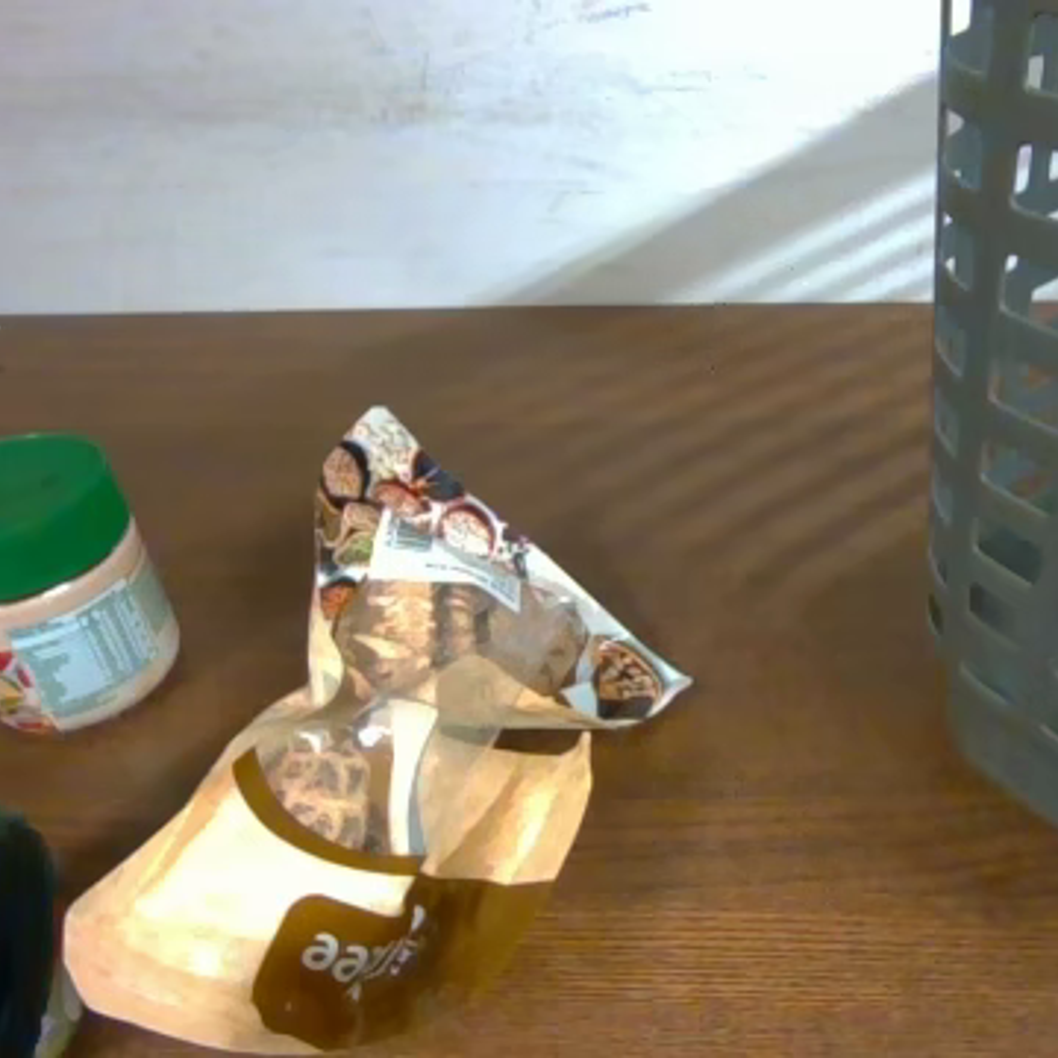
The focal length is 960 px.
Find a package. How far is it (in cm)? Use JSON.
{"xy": [315, 912], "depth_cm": 21.5}
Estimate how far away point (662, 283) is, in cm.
60.8
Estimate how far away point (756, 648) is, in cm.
35.7
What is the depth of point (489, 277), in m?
0.61
